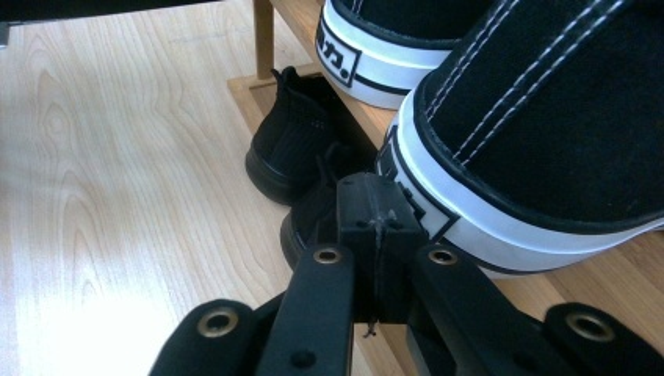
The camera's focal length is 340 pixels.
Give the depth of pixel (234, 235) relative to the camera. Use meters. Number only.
0.311
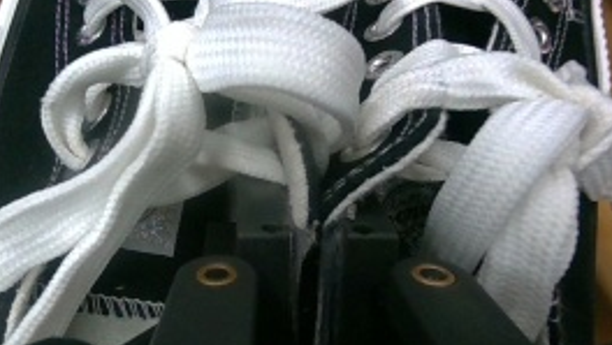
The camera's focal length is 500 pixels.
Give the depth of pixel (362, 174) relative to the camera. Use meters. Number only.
0.096
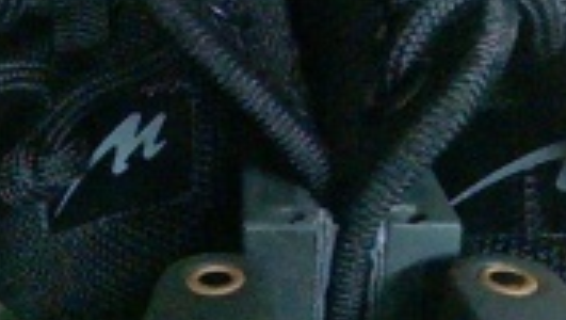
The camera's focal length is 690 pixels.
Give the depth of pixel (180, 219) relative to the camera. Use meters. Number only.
0.095
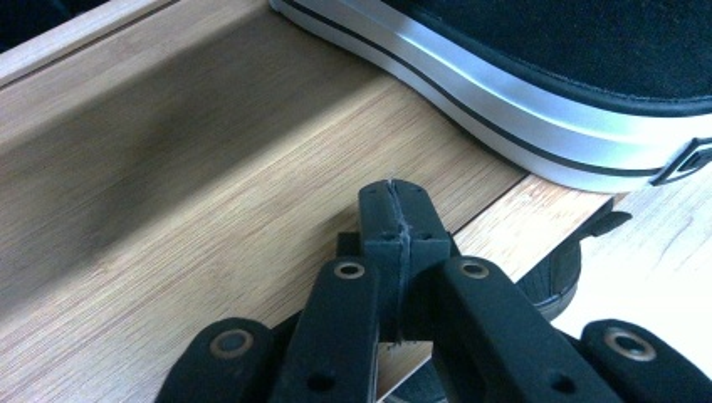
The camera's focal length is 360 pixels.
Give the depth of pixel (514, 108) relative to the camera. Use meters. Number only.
0.108
